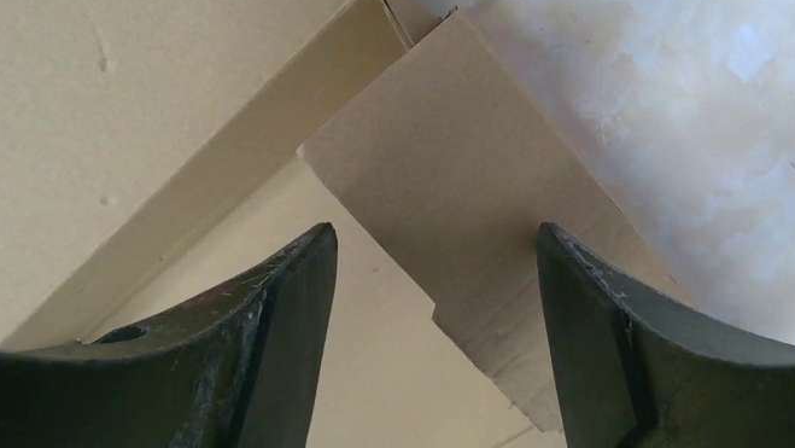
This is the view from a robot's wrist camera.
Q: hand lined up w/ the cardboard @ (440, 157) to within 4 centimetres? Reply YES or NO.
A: YES
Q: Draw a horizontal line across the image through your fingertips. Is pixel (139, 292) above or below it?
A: below
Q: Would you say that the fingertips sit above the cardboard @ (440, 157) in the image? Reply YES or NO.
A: NO
